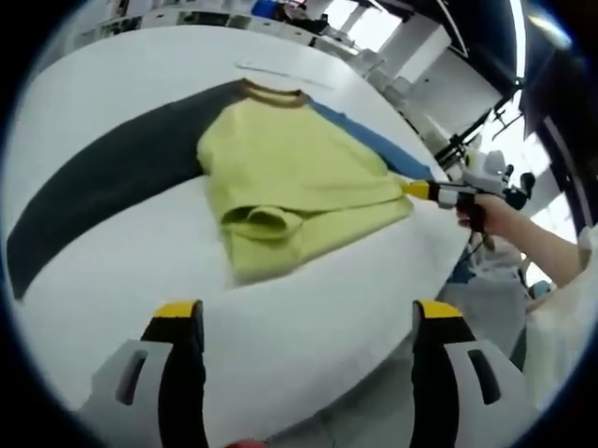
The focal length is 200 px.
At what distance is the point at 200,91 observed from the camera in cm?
22.8

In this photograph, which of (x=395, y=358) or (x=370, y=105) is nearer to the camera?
(x=395, y=358)

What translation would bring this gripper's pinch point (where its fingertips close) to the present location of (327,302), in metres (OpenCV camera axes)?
(0.021, 0.027, 0.048)

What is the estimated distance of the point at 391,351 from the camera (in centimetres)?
17.3

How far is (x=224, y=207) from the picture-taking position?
0.162 m

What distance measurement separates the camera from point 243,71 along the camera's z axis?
318 mm

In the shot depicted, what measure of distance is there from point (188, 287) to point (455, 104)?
5166 millimetres

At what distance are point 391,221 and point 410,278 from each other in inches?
3.51

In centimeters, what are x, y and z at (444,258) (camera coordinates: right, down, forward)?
(27.4, 7.7, 32.4)

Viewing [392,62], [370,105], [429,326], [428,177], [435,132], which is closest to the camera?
[429,326]

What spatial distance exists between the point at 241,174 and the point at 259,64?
380 mm

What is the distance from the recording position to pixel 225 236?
156 mm

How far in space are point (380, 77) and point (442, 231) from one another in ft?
11.310

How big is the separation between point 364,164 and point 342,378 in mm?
307

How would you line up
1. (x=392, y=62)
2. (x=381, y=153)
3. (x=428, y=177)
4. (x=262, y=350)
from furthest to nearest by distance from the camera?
(x=392, y=62) > (x=428, y=177) > (x=381, y=153) > (x=262, y=350)

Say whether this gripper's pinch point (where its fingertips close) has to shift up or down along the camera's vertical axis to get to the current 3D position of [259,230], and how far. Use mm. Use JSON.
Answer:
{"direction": "up", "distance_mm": 42}

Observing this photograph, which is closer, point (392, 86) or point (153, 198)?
point (153, 198)

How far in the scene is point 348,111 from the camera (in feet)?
1.413

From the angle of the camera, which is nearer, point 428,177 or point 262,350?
point 262,350

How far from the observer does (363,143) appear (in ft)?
1.185

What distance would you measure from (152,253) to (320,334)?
6.14 inches

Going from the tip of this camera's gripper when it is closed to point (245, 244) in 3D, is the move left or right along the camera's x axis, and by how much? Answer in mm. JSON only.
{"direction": "left", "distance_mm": 46}

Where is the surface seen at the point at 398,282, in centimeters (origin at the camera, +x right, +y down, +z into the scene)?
(11.8, 8.1, 22.9)

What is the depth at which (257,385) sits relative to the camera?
108mm

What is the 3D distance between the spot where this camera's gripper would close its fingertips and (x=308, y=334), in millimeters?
54

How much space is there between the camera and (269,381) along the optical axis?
4.49 inches

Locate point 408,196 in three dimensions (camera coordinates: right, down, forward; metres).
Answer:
(0.200, -0.046, 0.354)
